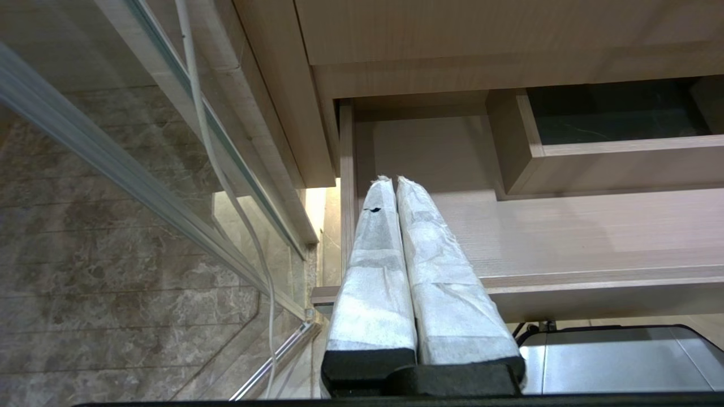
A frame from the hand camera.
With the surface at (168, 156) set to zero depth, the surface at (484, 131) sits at 13.4 in.
